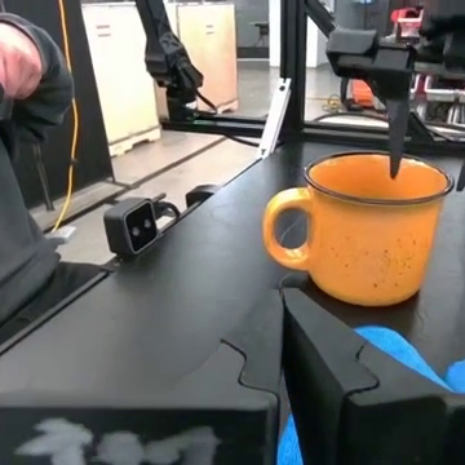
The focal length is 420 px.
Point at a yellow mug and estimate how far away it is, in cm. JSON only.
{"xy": [372, 212], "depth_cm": 28.6}
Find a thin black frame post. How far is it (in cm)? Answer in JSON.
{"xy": [292, 23], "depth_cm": 65.2}
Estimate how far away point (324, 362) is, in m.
0.067
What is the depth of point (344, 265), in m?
0.316
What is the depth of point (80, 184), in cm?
263.7
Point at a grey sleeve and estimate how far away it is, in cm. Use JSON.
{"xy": [39, 111], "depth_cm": 63.4}
